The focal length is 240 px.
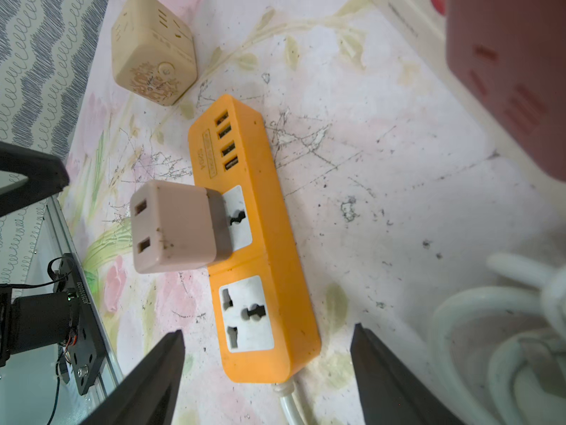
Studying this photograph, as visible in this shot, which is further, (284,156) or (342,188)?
(284,156)

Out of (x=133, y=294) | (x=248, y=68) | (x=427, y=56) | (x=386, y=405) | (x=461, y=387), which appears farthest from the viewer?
(x=133, y=294)

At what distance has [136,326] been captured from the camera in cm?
24.6

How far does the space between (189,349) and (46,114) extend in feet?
1.721

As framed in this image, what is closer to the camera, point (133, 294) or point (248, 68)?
point (248, 68)

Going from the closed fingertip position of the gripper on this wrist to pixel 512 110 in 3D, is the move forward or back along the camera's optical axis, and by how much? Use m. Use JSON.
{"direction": "back", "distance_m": 0.029}

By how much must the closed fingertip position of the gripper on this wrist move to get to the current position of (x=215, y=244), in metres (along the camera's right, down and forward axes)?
(-0.030, -0.033, 0.033)

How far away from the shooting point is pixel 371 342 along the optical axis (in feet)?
0.282

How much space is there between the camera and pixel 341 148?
0.462 feet

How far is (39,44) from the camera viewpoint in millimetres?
375

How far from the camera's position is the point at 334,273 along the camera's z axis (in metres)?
0.137

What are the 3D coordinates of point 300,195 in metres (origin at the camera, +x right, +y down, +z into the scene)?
(0.010, -0.010, 0.152)

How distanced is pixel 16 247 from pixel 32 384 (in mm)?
267

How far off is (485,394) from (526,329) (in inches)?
1.12

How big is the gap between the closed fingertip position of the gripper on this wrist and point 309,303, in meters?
0.048

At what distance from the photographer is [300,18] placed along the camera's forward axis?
0.535 ft

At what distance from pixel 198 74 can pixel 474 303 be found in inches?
9.90

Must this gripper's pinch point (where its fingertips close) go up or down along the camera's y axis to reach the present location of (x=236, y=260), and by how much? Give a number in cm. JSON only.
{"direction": "up", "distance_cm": 2.3}

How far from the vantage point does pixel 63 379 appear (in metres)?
0.326

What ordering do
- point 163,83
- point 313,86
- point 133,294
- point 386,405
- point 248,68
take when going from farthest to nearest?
1. point 133,294
2. point 163,83
3. point 248,68
4. point 313,86
5. point 386,405

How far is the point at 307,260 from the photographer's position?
146mm

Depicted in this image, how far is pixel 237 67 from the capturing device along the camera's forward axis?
0.636 ft

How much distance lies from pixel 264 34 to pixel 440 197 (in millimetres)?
163

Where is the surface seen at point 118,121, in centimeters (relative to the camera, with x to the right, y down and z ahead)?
(-23.2, -11.9, 31.5)

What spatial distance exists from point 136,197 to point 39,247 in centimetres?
59.7

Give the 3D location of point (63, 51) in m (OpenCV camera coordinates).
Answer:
(-0.406, -0.276, 0.402)

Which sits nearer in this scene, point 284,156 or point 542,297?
point 542,297
